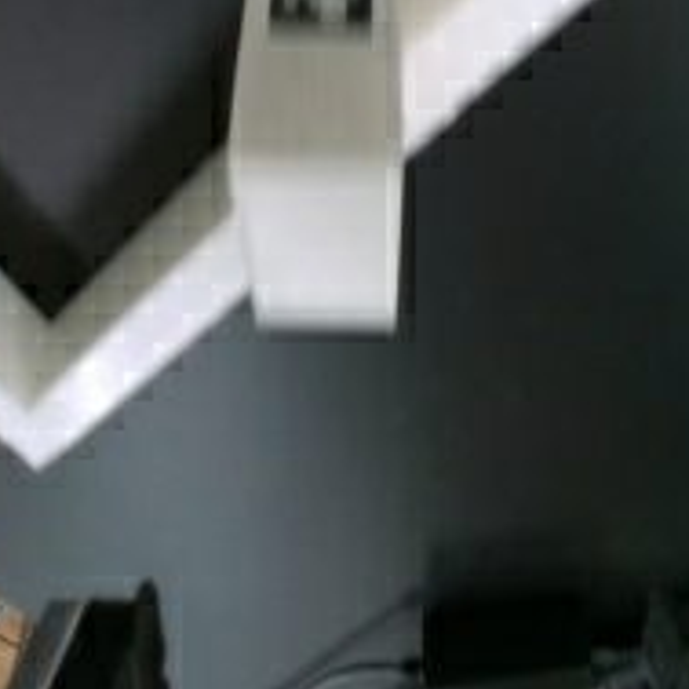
If I'm looking through this camera, how far away is the surface at column 311, row 672 (mm)? Digits only.
471
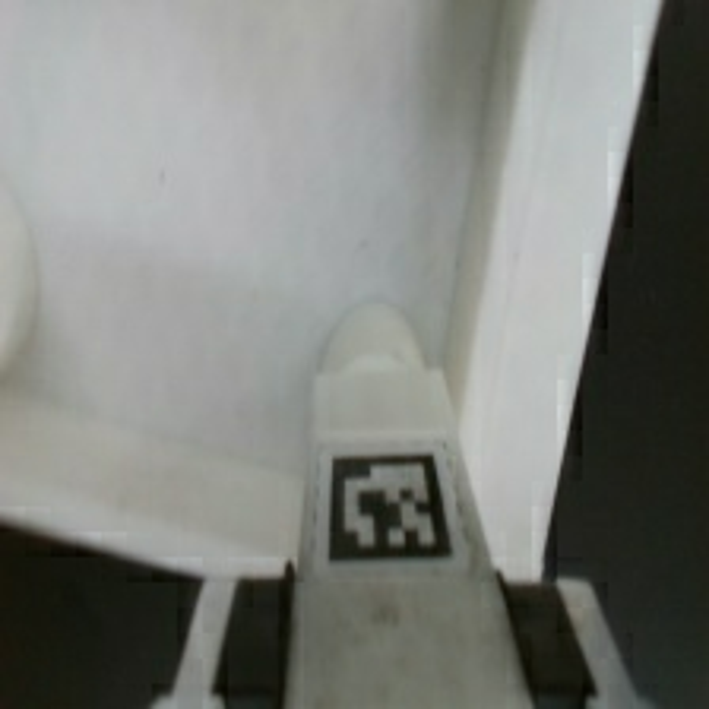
If I'm looking through this camera, how far away is the surface at column 545, row 555 (mm)? Digits only.
167
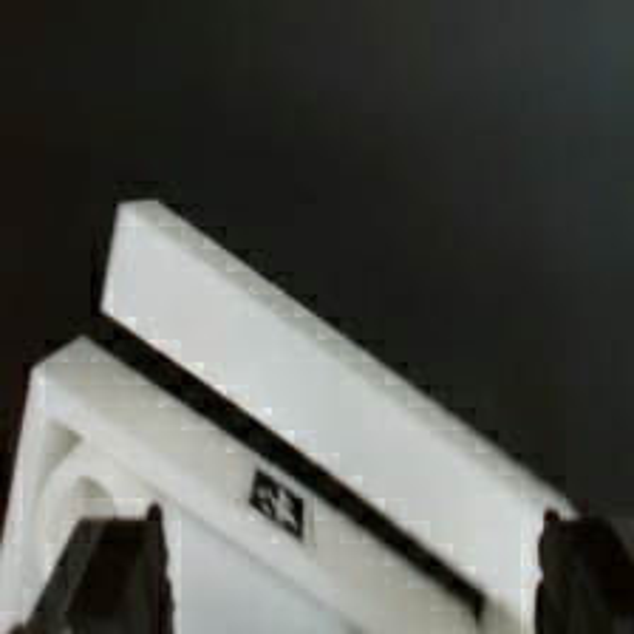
If I'm looking through this camera, how far away is the surface at column 380, row 287 (mm)? Digits only.
173
